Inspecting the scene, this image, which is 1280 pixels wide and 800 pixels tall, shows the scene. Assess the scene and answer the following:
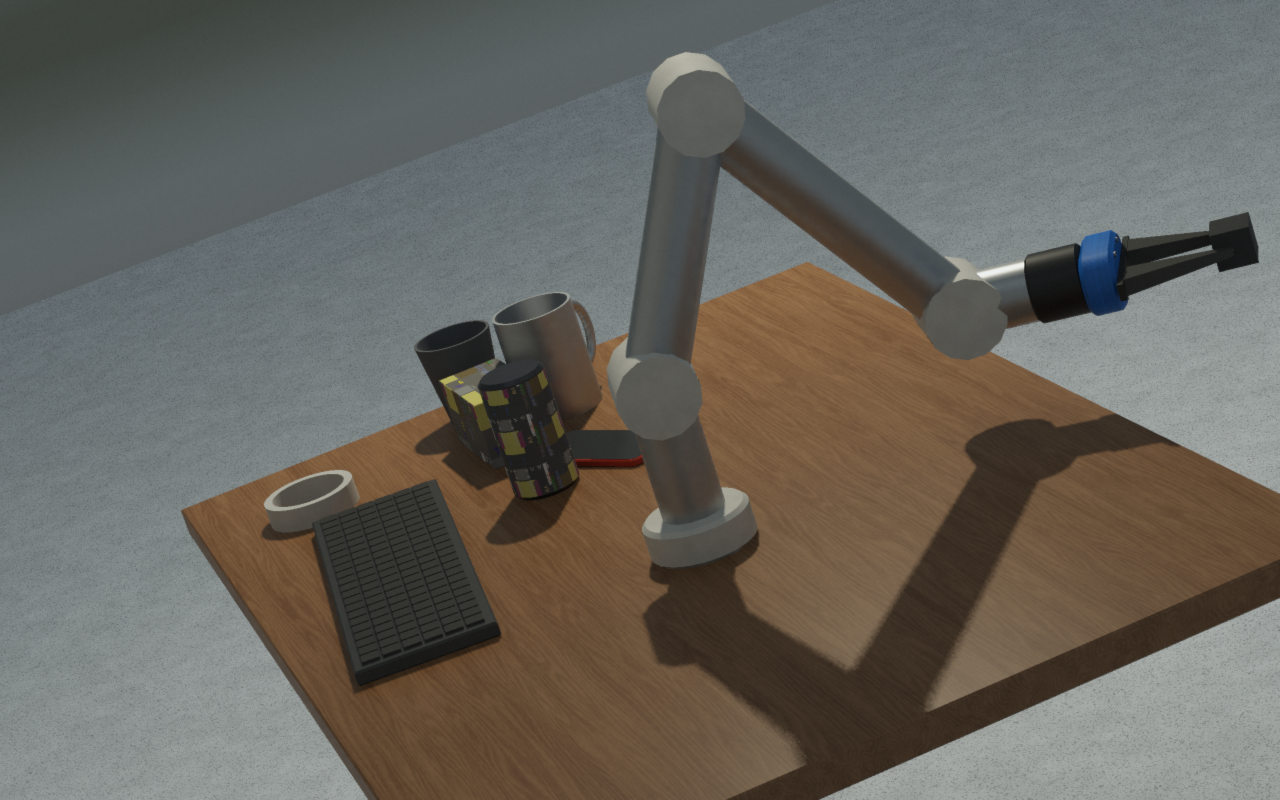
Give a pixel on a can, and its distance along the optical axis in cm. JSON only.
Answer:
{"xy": [528, 429], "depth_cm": 296.3}

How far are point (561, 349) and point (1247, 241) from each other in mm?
772

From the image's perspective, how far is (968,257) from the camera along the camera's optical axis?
5631mm

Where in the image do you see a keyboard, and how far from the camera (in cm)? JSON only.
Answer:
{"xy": [402, 582], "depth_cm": 284.9}

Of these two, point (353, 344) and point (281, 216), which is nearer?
point (353, 344)

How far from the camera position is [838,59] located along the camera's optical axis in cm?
736.5

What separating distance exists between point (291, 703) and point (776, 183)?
214.0 cm

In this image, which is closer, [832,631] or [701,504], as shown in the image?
[832,631]

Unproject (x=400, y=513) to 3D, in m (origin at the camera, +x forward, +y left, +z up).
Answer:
(3.030, 0.232, -0.110)

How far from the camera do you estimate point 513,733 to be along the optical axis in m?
2.490

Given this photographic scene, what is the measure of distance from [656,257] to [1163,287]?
2.658 m

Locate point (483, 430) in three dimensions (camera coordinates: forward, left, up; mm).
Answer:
(3099, 155, -30)

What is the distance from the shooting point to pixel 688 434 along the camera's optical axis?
8.824 ft

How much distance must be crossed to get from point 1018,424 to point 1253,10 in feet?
13.313

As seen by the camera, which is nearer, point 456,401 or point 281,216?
point 456,401

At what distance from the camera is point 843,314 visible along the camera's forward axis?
3.241m

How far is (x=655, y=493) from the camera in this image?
8.929ft

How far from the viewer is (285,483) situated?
3276 millimetres

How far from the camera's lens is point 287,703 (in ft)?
15.116
